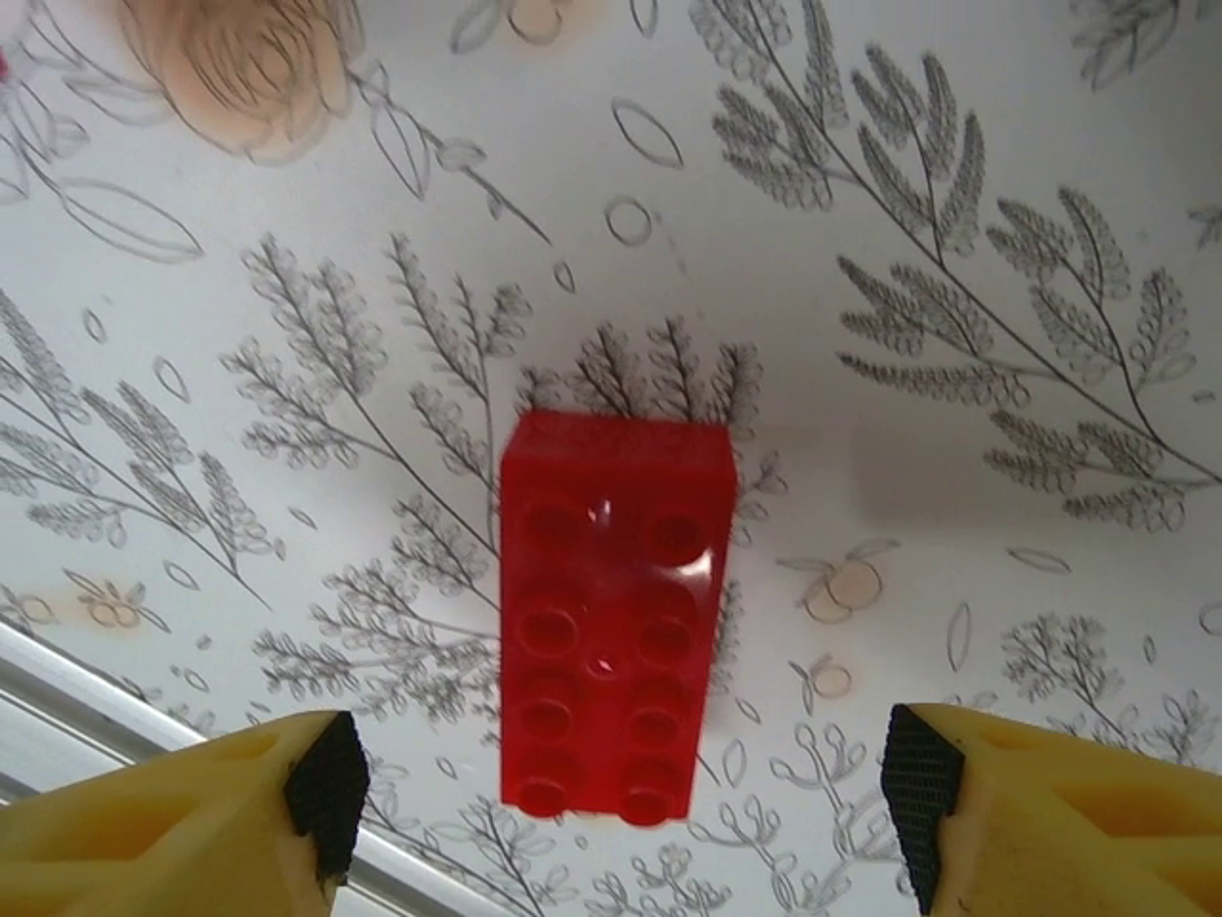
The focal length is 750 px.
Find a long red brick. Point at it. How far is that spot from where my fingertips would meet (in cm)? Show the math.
Where the fingertips would meet: pixel (626, 742), depth ~ 9.3 cm
Long red brick: pixel (615, 612), depth ~ 10.7 cm
Ahead = object depth - fingertip depth = 10.7 - 9.3 = 1.4 cm
Right of the fingertips ~ -0.1 cm
Down from the fingertips ~ -1.3 cm
Distance = sqrt(ahead**2 + right**2 + down**2) = sqrt(1.4**2 + (-0.1)**2 + (-1.3)**2) = 1.9 cm
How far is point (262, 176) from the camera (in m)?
0.103
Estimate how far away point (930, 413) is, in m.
0.112
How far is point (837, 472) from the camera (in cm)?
11.6
